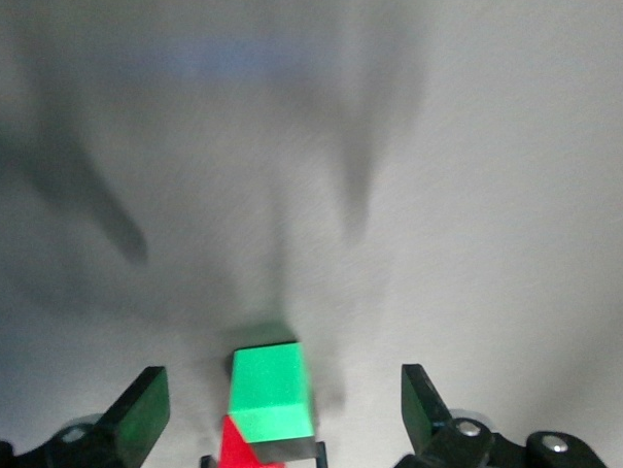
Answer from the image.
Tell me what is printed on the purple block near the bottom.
There's no purple block; it's green and plain.
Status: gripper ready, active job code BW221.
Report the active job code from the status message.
BW221
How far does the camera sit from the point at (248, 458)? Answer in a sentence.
The point at (248, 458) sits 9 inches from the camera.
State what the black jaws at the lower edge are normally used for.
Gripping and holding objects.
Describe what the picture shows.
A bright green block and a red piece sit at the bottom between two black gripper fingers, against a plain grey-white surface with soft shadows.
